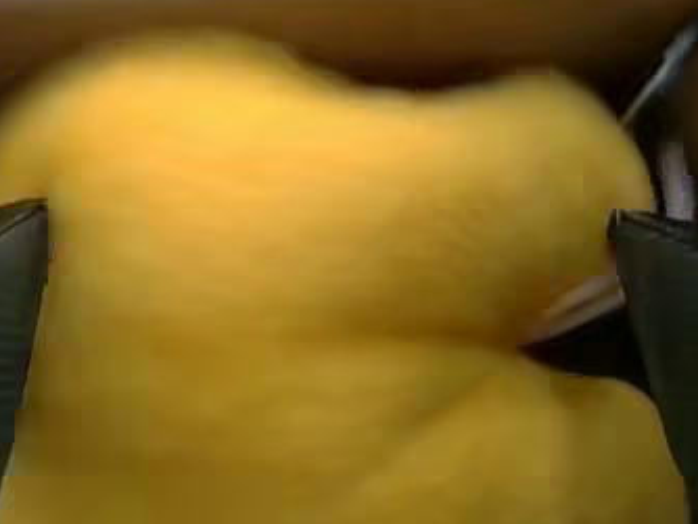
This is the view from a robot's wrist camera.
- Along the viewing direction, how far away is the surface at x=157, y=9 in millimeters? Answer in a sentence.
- The camera is separated from the surface at x=157, y=9 by 100 mm.
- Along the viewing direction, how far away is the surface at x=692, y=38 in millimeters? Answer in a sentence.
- The camera is separated from the surface at x=692, y=38 by 120 mm.
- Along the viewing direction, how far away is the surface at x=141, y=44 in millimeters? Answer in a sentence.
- The camera is separated from the surface at x=141, y=44 by 97 mm.
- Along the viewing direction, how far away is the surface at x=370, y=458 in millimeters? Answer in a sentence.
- The camera is separated from the surface at x=370, y=458 by 90 mm.
